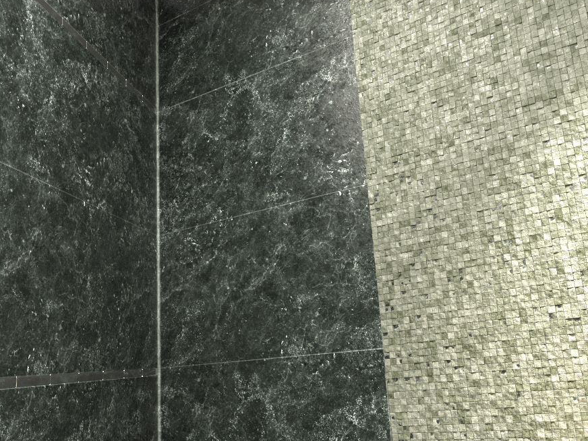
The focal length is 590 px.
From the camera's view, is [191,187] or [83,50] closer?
[83,50]

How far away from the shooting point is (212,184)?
244 centimetres

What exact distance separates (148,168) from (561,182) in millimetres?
1676

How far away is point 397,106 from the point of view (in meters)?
1.96

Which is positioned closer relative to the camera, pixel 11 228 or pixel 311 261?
pixel 11 228

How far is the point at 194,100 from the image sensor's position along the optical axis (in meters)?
2.59

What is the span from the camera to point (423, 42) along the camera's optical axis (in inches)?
76.3

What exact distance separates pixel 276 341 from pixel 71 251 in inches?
29.0

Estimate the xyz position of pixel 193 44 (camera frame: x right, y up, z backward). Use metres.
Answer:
(-0.43, 0.77, -2.65)

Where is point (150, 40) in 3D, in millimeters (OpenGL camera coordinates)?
(-633, 800, -2725)

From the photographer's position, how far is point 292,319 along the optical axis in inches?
82.4

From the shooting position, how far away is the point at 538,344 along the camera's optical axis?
1568 mm

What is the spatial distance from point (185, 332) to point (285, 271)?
21.4 inches

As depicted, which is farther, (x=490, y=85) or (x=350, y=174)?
(x=350, y=174)

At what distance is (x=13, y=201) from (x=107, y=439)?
0.86 metres

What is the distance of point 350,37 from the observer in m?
2.13

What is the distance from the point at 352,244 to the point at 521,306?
0.61 meters

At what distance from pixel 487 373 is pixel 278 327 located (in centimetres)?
78

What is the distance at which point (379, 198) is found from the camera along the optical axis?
1.95 metres

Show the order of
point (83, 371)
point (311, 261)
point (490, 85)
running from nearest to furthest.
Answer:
point (490, 85) → point (83, 371) → point (311, 261)

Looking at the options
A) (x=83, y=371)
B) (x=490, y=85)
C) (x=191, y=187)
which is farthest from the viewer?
(x=191, y=187)

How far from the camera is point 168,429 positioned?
2.38m

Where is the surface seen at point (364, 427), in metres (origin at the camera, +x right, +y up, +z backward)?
(0.22, -0.66, -1.86)
